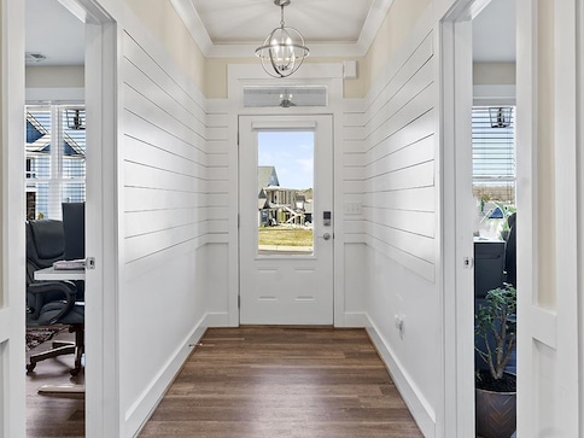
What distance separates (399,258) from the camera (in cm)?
305

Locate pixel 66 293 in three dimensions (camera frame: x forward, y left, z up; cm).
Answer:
(305, 137, -46)

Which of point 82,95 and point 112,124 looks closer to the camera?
point 112,124

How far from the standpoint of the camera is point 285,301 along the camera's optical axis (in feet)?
15.2

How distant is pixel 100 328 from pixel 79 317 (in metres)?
1.05

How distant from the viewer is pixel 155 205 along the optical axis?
282 cm

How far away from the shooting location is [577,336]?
1188 mm

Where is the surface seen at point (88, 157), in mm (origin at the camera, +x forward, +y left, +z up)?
(2198, 889, 269)

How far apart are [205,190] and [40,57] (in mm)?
2023

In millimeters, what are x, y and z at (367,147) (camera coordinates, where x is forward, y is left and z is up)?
(4366, -652, 616)

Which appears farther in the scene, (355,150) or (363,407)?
(355,150)

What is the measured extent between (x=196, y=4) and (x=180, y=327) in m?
2.29

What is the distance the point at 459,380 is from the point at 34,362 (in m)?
2.77

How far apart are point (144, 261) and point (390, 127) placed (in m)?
1.80

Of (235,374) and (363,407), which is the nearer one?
(363,407)

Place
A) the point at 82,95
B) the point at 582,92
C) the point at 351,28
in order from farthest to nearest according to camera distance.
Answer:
the point at 82,95
the point at 351,28
the point at 582,92

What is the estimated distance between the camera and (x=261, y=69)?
14.8 feet

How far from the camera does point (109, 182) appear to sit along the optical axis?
2196mm

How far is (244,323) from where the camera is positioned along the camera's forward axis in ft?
15.1

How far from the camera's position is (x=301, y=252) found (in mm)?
4642

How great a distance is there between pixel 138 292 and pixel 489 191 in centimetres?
411

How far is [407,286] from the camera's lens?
291 cm

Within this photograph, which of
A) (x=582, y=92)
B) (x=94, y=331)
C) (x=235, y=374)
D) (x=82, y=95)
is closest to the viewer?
(x=582, y=92)
